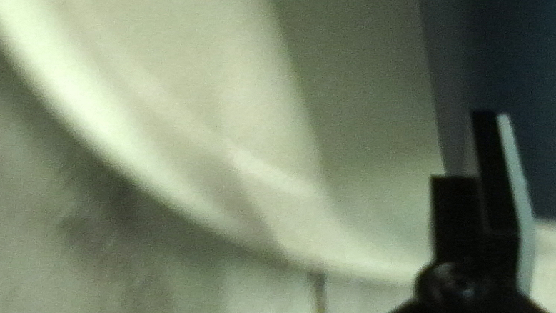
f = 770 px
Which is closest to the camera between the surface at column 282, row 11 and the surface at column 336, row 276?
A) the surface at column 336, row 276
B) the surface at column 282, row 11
B
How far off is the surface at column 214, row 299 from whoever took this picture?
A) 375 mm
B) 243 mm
B
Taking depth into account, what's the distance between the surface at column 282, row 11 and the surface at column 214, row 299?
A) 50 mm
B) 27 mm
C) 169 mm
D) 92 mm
D
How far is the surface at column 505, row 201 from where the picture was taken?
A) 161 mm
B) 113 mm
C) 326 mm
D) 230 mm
B
